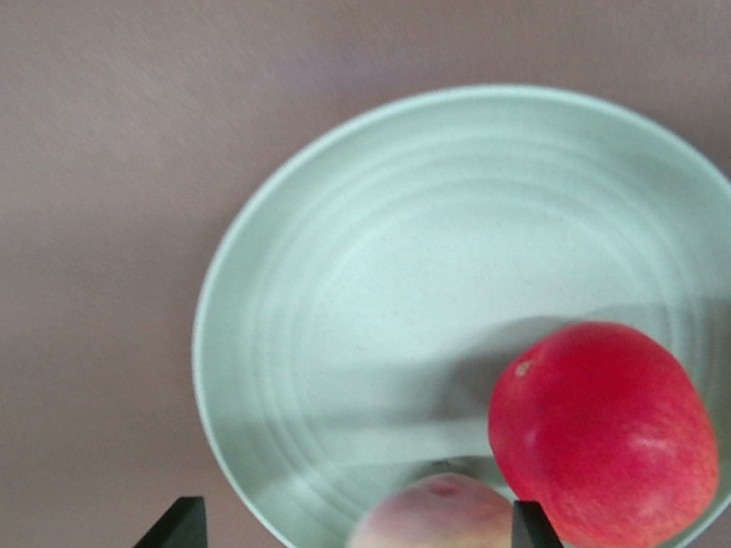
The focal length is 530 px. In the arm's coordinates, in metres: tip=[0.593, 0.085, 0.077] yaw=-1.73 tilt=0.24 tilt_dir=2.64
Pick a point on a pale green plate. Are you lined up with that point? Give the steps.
Pale green plate: pixel (367, 321)
Going straight down, the gripper lands at: (385, 404)
Error right in the picture ≈ -0.006 m
Error up in the picture ≈ 0.039 m
Picture right, in the arm's axes = (cos(yaw), sin(yaw)) = (cos(-1.73), sin(-1.73)) = (-0.159, -0.987)
Picture up, in the arm's axes = (-sin(yaw), cos(yaw)) = (0.987, -0.159)
Move = error right * picture right + error up * picture up = -0.006 * (-0.159, -0.987) + 0.039 * (0.987, -0.159) = (0.039, 0.000) m
Target = tip + move = (0.593, 0.085) + (0.039, 0.000) = (0.632, 0.085) m
Distance to move = sqrt(0.039^2 + 0.000^2) = 0.039 m
Lined up (within 0.02 m)? 0.039 >= 0.02, so no
